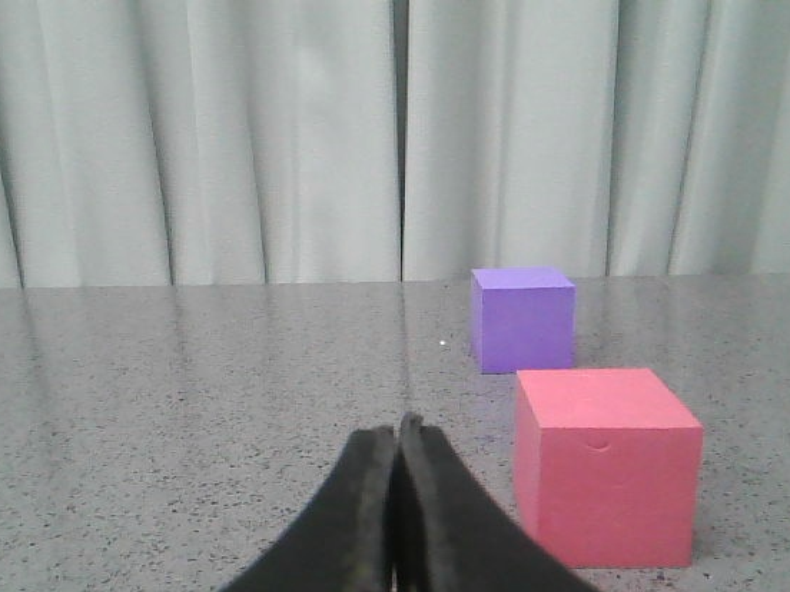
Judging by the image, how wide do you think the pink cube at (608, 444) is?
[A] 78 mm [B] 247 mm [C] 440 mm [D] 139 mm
A
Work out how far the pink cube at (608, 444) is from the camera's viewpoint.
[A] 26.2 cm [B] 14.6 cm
A
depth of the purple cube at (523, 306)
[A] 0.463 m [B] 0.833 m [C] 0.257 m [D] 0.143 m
A
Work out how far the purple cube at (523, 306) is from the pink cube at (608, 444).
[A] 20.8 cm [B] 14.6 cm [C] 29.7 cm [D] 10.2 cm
A
